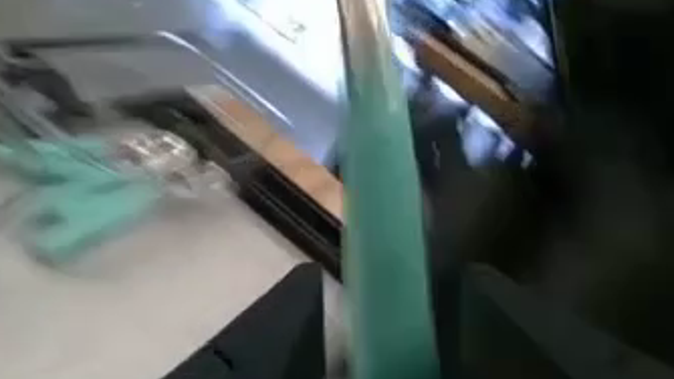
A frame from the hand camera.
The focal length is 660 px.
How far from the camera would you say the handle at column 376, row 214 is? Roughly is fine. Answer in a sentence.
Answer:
The camera is separated from the handle at column 376, row 214 by 0.11 meters.
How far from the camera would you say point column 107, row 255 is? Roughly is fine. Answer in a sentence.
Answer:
The camera is separated from point column 107, row 255 by 0.53 meters.
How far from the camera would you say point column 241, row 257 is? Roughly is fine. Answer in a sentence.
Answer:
The camera is separated from point column 241, row 257 by 0.62 meters.
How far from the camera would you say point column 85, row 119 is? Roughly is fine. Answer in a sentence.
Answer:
The camera is separated from point column 85, row 119 by 0.62 meters.
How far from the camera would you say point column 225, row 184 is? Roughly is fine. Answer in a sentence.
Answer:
The camera is separated from point column 225, row 184 by 0.67 meters.
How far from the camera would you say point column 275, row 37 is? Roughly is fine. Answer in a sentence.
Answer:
The camera is separated from point column 275, row 37 by 3.53 meters.
